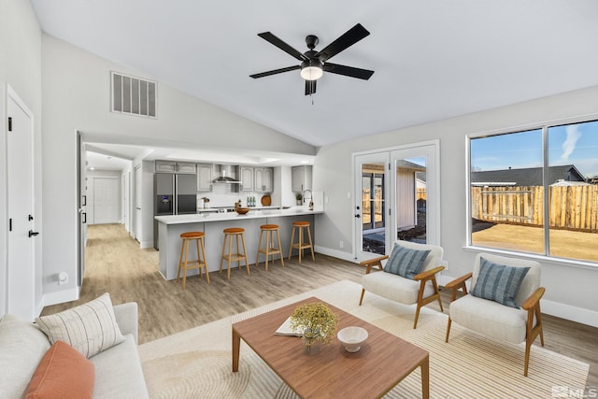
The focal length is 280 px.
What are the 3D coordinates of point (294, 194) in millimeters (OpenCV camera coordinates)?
(-131, -146, 8609)

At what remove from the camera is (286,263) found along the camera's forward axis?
5359 millimetres

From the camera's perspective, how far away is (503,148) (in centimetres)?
350

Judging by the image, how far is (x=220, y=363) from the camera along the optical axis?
223 centimetres

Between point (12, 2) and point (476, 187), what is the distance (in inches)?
202

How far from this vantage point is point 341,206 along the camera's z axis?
5582 mm

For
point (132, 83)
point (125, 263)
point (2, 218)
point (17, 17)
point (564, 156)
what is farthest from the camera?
point (125, 263)

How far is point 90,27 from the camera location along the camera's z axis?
3154 mm

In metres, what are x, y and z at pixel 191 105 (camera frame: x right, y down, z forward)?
(-1.74, -1.52, 4.44)

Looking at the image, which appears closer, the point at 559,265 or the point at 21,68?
the point at 21,68

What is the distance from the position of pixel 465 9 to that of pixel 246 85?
268 centimetres

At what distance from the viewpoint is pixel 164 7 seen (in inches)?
106

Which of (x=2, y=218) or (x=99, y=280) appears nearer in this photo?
(x=2, y=218)

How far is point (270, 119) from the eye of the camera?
4.91 metres

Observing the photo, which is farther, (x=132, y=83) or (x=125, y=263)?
(x=125, y=263)

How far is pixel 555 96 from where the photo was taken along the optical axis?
3000 millimetres

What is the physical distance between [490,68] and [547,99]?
35.8 inches

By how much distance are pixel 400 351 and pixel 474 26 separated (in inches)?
102

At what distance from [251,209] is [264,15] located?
19.7 ft

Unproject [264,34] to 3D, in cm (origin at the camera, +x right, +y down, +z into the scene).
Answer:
(-25, -119, 199)

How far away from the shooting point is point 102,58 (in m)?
3.72

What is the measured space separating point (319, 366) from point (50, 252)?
3.77m

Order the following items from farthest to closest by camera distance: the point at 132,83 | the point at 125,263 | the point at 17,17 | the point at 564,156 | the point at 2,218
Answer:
1. the point at 125,263
2. the point at 132,83
3. the point at 564,156
4. the point at 17,17
5. the point at 2,218
